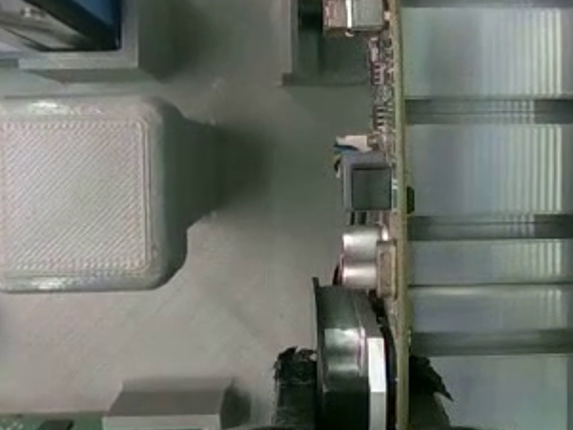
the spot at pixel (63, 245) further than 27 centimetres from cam No
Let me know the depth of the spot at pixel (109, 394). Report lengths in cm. Approx. 25.6 centimetres
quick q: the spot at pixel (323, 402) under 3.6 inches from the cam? No
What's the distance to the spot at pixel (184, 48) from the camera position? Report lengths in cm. Approx. 24.5 centimetres
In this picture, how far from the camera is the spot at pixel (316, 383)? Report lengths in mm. Approx. 139 millimetres
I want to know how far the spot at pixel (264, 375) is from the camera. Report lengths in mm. Approx. 256 millimetres
